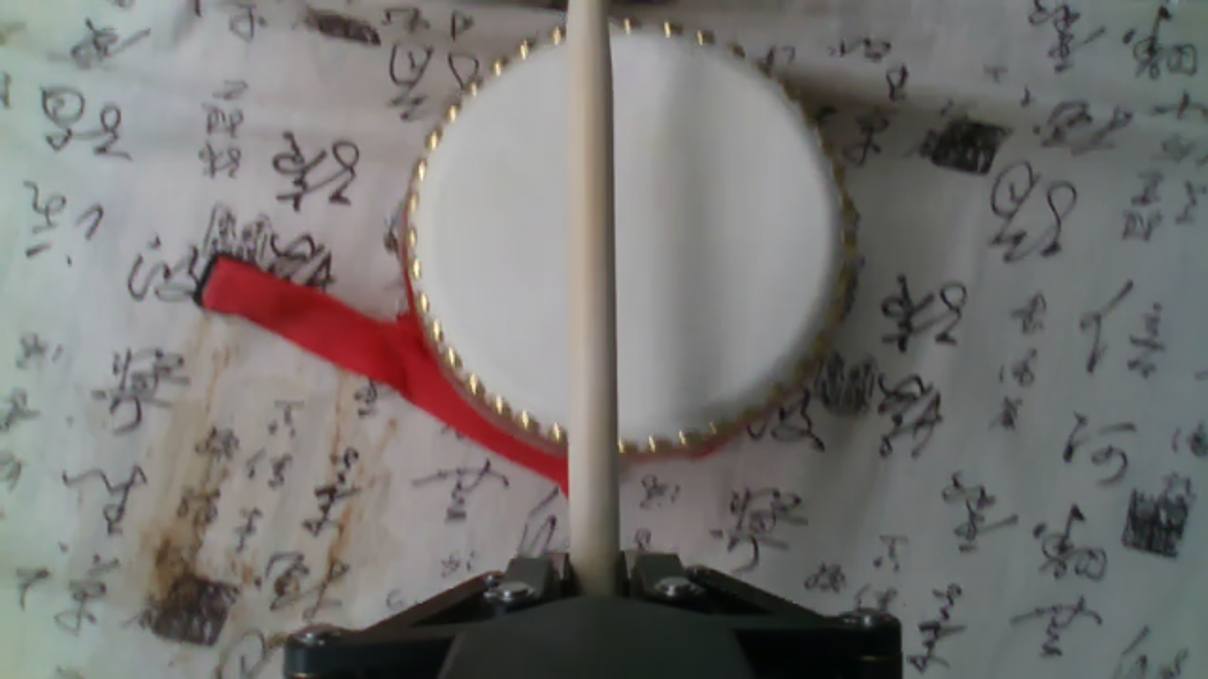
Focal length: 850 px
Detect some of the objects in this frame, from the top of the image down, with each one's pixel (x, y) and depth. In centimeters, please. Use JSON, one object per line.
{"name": "white drum", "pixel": [735, 225], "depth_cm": 30.1}
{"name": "red strap", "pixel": [397, 355], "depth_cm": 39.9}

